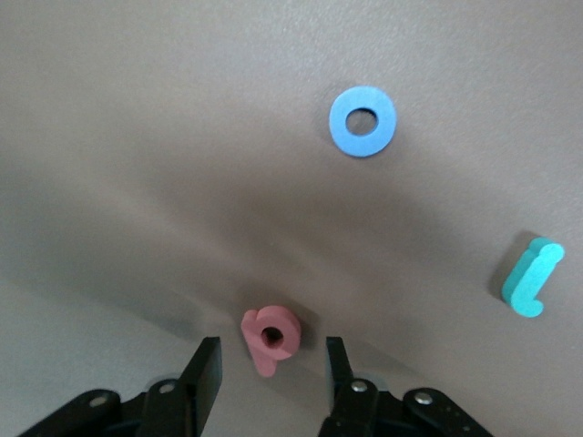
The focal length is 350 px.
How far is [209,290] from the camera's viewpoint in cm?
16.3

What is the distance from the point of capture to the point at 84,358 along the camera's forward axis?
18.1 cm

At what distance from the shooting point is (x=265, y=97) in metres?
0.14

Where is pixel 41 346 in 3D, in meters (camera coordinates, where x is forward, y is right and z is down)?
(0.181, -0.131, 0.064)

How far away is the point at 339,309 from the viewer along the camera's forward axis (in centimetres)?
16.1

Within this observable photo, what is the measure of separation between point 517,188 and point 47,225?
203mm

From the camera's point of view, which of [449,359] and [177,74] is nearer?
[177,74]

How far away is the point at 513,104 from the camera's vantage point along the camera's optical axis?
0.13m

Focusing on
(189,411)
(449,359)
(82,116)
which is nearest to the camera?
(189,411)

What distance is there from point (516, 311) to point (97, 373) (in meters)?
0.20

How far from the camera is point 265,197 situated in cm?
14.8

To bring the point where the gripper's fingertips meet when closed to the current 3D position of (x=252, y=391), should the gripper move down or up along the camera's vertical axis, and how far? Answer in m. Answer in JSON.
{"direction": "down", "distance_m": 0.024}

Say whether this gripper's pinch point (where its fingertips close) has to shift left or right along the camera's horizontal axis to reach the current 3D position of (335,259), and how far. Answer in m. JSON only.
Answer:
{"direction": "right", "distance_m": 0.028}

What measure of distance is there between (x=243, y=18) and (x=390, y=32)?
5.3 centimetres

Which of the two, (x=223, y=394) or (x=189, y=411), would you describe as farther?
(x=223, y=394)

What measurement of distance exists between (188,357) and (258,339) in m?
0.04

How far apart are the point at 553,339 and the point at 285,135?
14.9cm

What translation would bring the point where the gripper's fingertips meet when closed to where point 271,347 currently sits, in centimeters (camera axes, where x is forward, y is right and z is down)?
(0.0, -0.1, -0.4)

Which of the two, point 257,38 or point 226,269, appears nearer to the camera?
point 257,38

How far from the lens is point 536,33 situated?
12.2 cm

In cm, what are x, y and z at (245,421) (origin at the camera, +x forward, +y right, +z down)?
(18.5, -2.6, 10.5)

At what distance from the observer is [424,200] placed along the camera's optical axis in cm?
14.3

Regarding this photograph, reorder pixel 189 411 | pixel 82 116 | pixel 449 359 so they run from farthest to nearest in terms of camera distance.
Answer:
pixel 449 359 → pixel 82 116 → pixel 189 411

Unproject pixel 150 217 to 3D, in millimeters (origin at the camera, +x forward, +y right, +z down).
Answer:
(155, -63, -2)

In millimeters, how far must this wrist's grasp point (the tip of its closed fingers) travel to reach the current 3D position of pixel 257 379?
22

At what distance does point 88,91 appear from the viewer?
141 millimetres

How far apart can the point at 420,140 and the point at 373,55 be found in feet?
0.12
